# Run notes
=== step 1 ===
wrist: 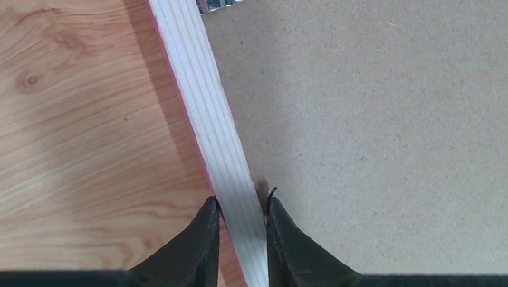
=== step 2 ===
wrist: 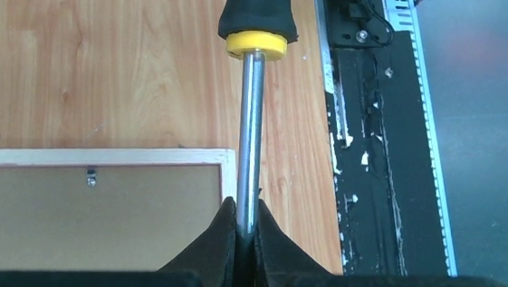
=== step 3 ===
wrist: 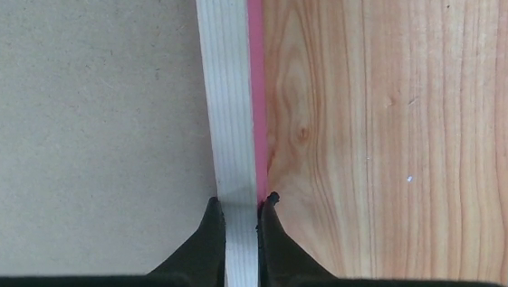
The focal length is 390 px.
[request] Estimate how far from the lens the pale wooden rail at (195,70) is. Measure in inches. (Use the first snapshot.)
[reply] about 5.2 in
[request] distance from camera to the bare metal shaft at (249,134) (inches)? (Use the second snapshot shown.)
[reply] about 4.2 in
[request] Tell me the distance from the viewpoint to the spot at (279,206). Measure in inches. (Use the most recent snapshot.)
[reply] about 6.2 in
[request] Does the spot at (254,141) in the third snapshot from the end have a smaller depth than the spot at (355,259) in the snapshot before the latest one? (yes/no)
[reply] yes
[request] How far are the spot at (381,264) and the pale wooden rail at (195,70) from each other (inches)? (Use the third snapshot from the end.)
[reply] about 4.8 in
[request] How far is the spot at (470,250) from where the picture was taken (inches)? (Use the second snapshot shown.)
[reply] about 16.7 in
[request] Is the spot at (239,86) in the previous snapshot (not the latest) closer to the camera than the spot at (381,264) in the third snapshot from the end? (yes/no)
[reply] no
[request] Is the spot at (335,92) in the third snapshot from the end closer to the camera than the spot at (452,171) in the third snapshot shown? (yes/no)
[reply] no
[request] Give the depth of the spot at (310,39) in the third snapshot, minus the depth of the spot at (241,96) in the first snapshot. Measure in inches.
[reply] -1.0 in
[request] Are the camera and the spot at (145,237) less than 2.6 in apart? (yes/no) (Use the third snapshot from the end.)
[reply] no
